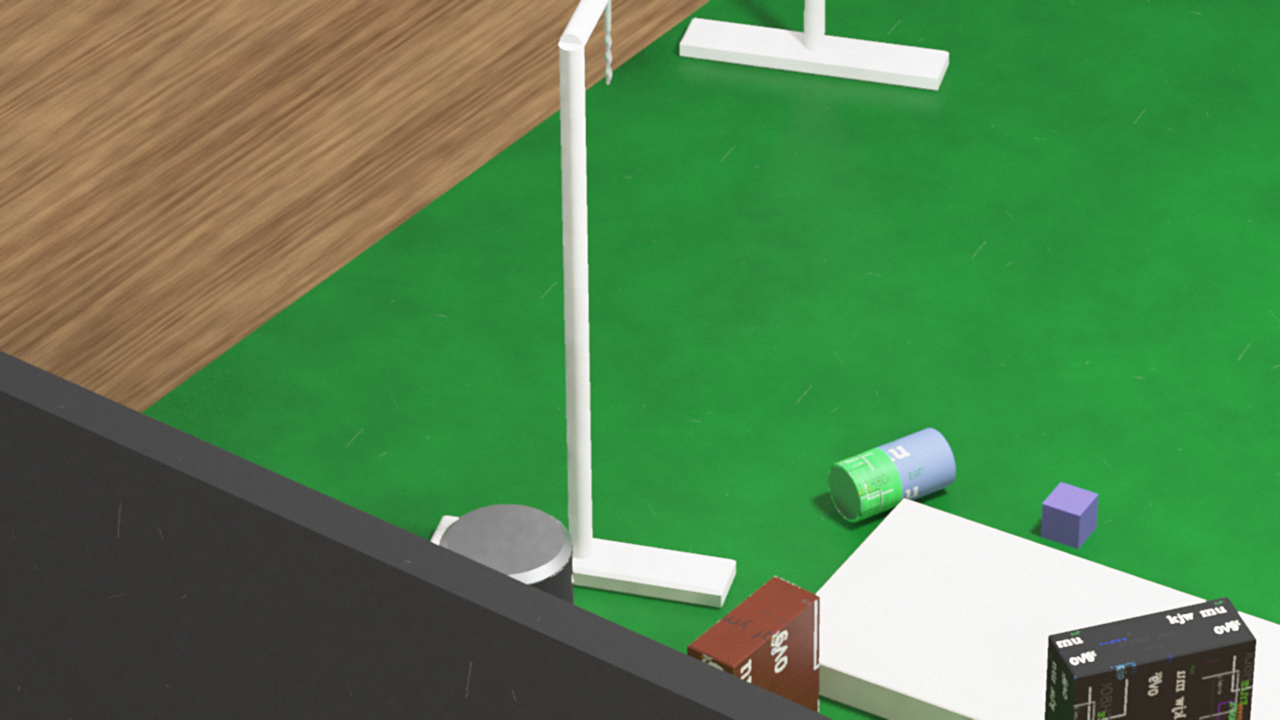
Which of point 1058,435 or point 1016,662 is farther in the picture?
point 1058,435

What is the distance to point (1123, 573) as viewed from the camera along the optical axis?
268.3 cm

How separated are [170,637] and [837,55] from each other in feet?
3.945

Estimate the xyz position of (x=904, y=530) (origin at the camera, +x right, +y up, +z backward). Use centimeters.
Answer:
(13.9, -8.9, -271.5)

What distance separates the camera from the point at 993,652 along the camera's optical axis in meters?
2.630

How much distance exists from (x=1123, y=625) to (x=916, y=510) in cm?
36.9

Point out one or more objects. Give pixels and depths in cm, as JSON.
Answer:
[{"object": "battery", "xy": [891, 475], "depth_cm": 274.5}, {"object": "block", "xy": [1069, 515], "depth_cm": 272.7}]

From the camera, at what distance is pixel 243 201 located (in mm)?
4142

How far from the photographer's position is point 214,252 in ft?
13.392

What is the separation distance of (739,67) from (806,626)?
64.9 centimetres

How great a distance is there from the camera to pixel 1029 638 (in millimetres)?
2639

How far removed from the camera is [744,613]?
255.4cm

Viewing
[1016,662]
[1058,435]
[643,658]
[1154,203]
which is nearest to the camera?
[643,658]

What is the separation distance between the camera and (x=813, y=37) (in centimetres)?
312.3

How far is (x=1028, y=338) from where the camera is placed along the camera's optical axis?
9.505ft

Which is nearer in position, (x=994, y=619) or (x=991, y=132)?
(x=994, y=619)

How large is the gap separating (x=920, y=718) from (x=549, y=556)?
0.712 ft

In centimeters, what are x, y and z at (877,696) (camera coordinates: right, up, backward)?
(12.0, -17.0, -261.5)
